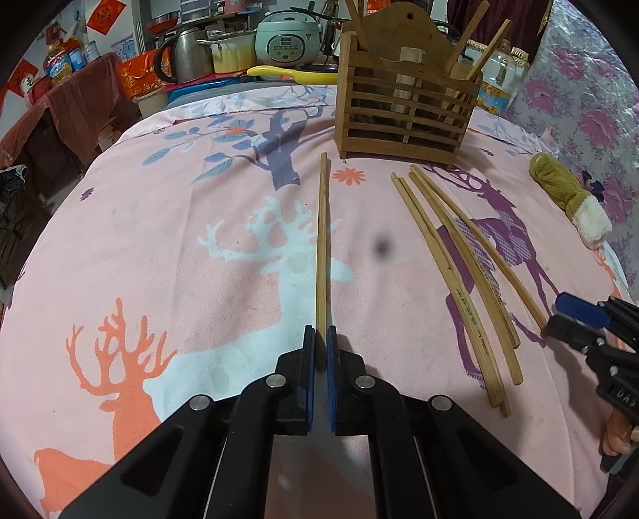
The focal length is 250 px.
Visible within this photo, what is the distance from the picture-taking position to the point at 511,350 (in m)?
0.122

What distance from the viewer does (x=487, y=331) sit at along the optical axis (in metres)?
0.131

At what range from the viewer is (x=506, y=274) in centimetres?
16.1

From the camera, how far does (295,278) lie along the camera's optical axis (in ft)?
0.482

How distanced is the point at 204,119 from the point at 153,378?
371 millimetres

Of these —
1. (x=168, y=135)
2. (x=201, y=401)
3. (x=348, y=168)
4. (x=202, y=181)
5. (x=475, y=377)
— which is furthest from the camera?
(x=168, y=135)

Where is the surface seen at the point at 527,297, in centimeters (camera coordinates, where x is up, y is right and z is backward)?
(-2.0, 16.7, -14.6)

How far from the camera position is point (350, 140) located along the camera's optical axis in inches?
8.80

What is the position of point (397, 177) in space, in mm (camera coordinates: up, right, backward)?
(90, 73, -214)

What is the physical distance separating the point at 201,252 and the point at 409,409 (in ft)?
0.496

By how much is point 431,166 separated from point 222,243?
23.8 cm

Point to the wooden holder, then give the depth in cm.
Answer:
(403, 108), 19.5 cm

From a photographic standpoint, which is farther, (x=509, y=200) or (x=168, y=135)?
(x=168, y=135)

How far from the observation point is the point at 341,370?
8.8 cm

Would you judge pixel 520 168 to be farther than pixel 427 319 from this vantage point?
Yes

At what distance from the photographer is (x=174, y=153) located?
9.26 inches

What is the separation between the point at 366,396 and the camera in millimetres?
74

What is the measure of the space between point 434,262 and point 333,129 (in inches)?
8.60
